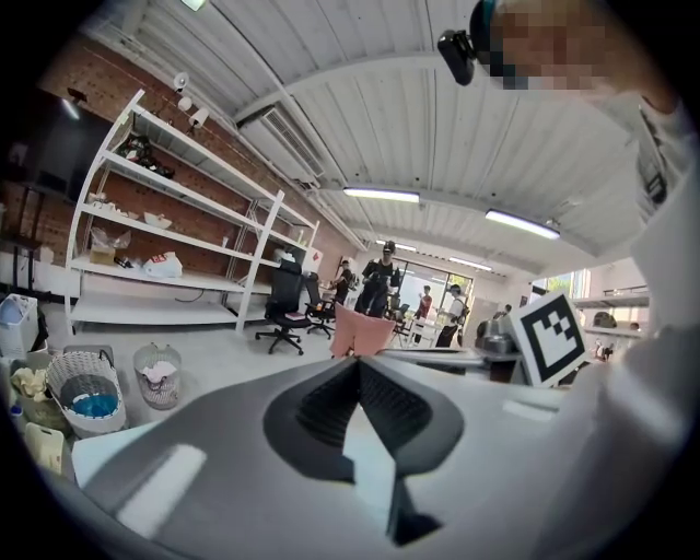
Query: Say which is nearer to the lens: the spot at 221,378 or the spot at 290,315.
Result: That's the spot at 221,378.
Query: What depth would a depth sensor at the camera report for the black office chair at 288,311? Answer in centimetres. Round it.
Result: The camera is 215 cm from the black office chair at 288,311.
